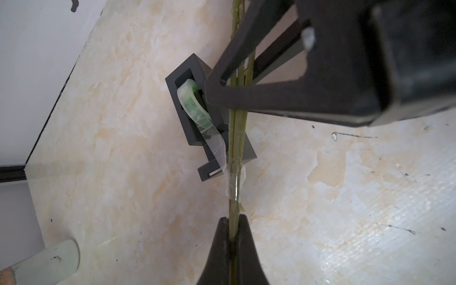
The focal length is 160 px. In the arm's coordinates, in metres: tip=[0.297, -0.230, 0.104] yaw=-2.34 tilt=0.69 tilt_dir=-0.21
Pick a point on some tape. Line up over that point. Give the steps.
Tape: at (195, 104)
Where the gripper would land: (262, 192)
Gap right in the image ~ -0.043 m
Gap up in the image ~ 0.081 m
Image right, in the arm's axes = (cos(yaw), sin(yaw)) = (cos(-2.34), sin(-2.34)) = (-0.696, -0.718)
Image up, in the arm's axes = (-sin(yaw), cos(yaw)) = (0.718, -0.696)
Move = gap right * image right + gap up * image up = -0.043 * (-0.696, -0.718) + 0.081 * (0.718, -0.696) = (0.088, -0.026) m
New position = tip + move = (0.297, -0.230) + (0.088, -0.026) = (0.385, -0.256) m
Distance to move = sqrt(0.088**2 + (-0.026)**2) = 0.092 m
Lined up to begin with (within 0.02 m)? 0.092 >= 0.02, so no
